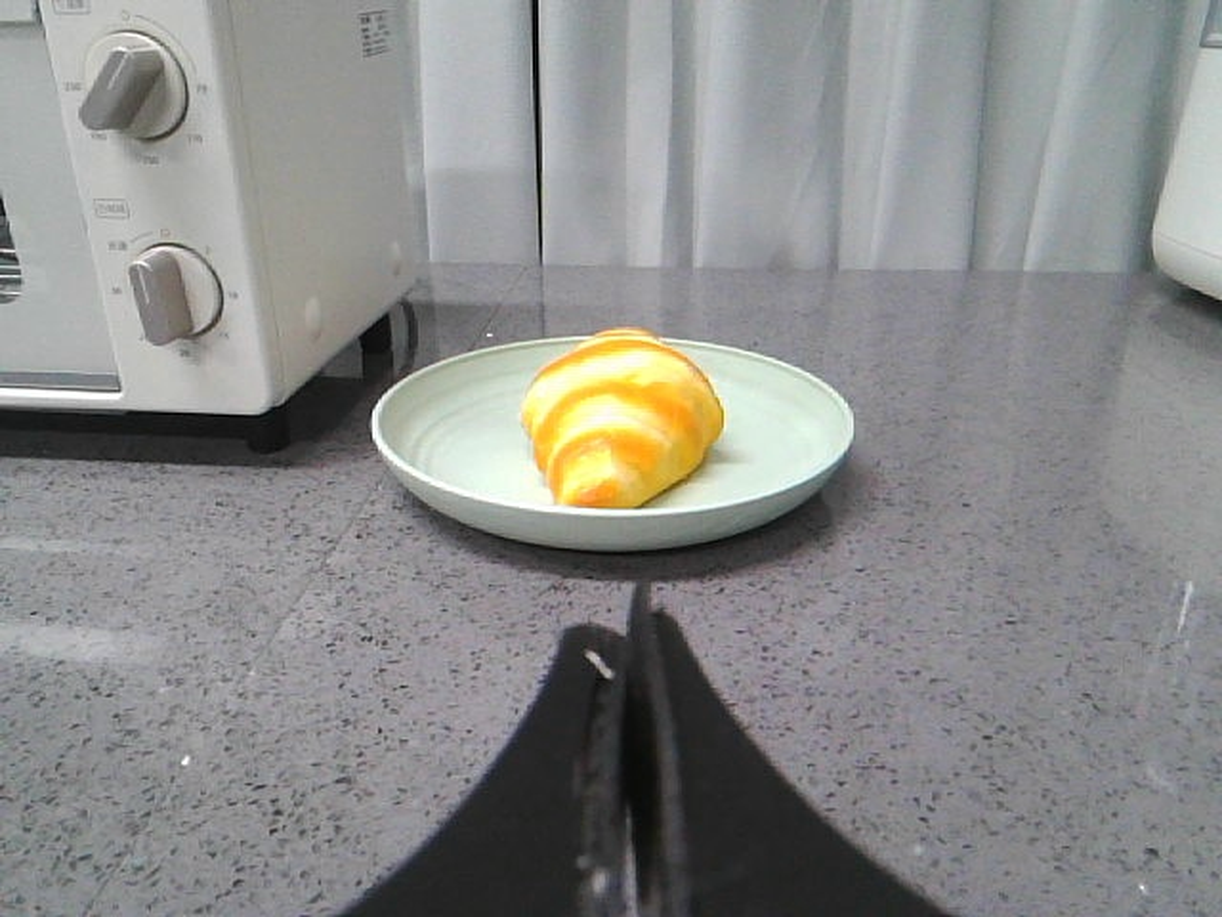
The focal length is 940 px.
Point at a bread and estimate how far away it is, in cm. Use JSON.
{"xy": [621, 415], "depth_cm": 35.5}
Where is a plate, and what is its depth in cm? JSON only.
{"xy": [451, 438], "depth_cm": 41.4}
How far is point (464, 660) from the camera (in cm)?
27.9
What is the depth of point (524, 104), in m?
0.714
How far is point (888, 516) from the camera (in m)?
0.363
